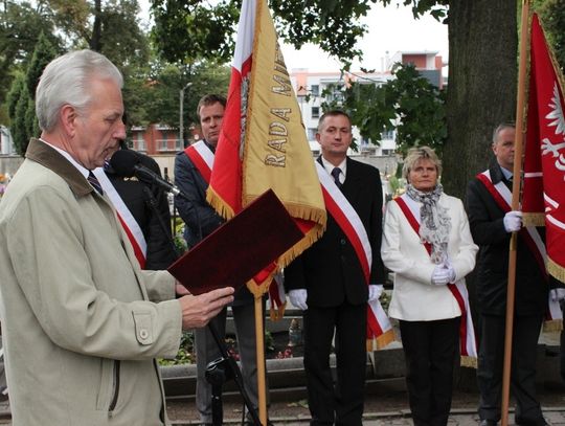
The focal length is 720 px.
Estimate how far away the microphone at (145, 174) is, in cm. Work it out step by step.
Opposite edges: (108, 167), (180, 192)
Physical span across the view ≈ 35.0 cm
Span in the image = sqrt((180 - 108)^2 + (192 - 167)^2) = 76 px
Depth = focal length * physical span / span in the image = 720 * 35.0 / 76 = 331.6 cm
